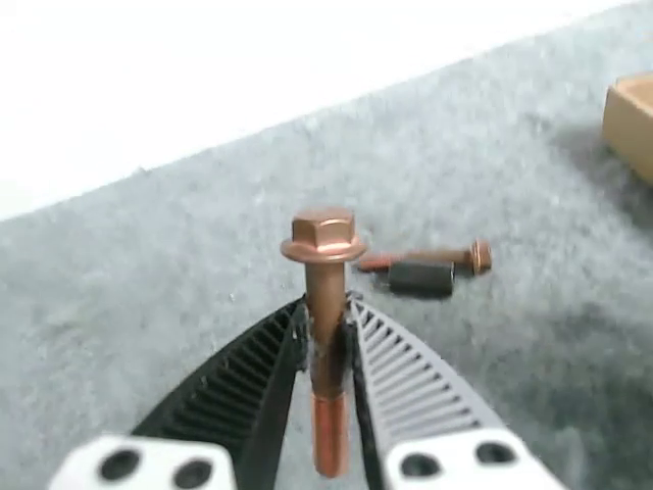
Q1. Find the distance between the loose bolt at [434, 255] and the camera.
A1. 258 millimeters.

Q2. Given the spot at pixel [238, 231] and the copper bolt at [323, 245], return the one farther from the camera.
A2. The spot at pixel [238, 231].

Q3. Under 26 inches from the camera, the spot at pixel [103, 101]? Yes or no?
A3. Yes.

